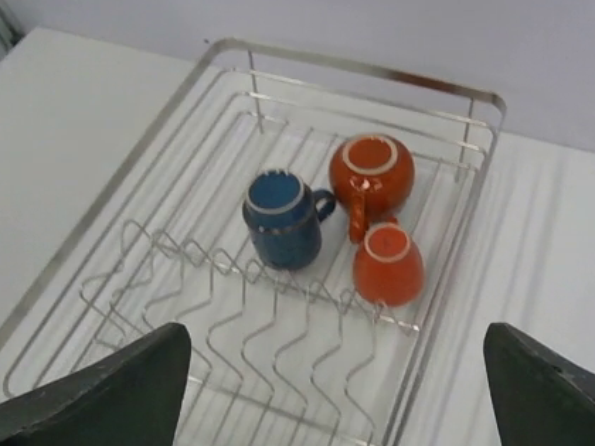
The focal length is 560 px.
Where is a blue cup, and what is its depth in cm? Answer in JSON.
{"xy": [285, 211], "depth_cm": 45.9}
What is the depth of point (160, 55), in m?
0.736
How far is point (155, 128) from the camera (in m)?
0.521
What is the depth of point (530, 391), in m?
0.113
